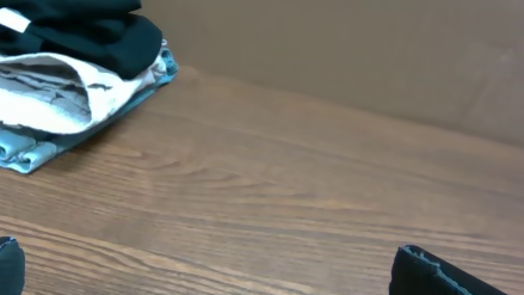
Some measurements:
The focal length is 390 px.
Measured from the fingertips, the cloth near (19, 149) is 29.5 centimeters away.
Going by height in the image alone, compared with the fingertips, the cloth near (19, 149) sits higher.
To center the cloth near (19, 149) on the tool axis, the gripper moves 16.7 centimeters left and 9.9 centimeters down.
